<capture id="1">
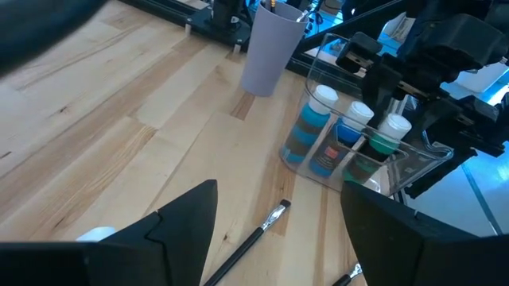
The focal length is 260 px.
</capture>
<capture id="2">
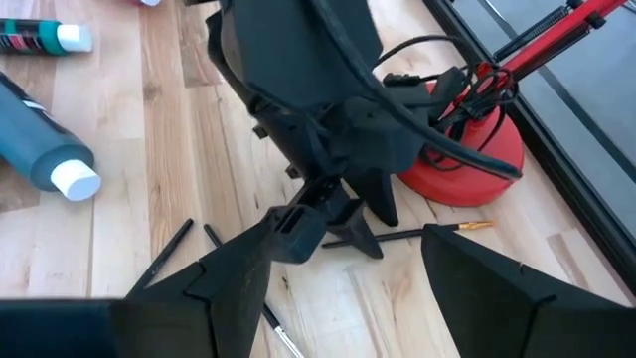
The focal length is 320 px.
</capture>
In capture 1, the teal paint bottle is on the right.
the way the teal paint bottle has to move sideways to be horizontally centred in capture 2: right.
